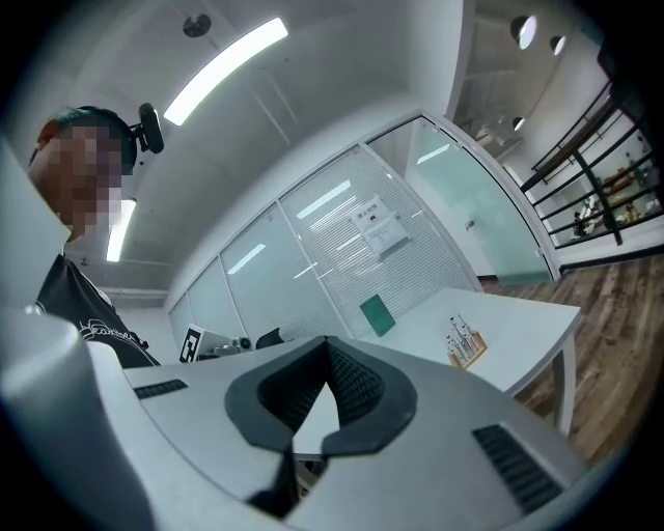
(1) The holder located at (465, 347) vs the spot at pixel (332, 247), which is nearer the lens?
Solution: the holder located at (465, 347)
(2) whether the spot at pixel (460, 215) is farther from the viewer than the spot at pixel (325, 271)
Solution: yes
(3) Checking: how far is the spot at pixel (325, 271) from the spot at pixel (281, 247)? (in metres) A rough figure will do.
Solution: 0.5 m
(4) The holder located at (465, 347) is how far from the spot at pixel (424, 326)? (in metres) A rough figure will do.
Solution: 0.4 m
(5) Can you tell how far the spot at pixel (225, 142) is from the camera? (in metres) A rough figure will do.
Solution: 1.6 m
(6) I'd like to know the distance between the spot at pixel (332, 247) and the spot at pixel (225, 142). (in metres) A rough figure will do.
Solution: 2.1 m
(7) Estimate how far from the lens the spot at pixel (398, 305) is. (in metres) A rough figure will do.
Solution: 1.2 m
